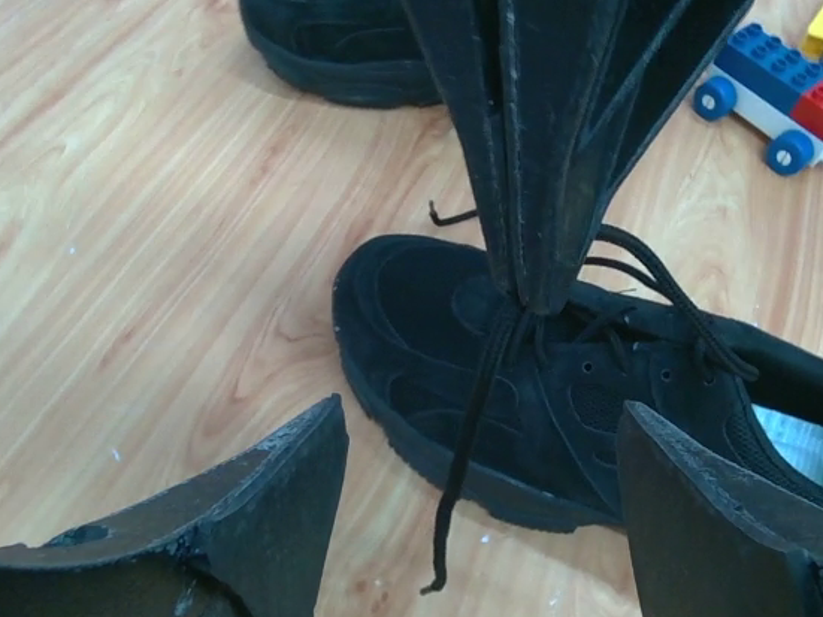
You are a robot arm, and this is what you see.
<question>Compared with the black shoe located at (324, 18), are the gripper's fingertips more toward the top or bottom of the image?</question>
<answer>The gripper's fingertips are nearer the bottom of the image than the black shoe located at (324, 18).</answer>
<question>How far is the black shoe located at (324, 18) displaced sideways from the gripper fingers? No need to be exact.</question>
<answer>Lining my fingers up with the black shoe located at (324, 18) takes a sideways move of 97 mm to the left.</answer>
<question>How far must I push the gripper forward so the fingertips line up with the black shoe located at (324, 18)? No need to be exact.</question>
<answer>For the fingertips to be even with the black shoe located at (324, 18), the arm must advance 308 mm.</answer>
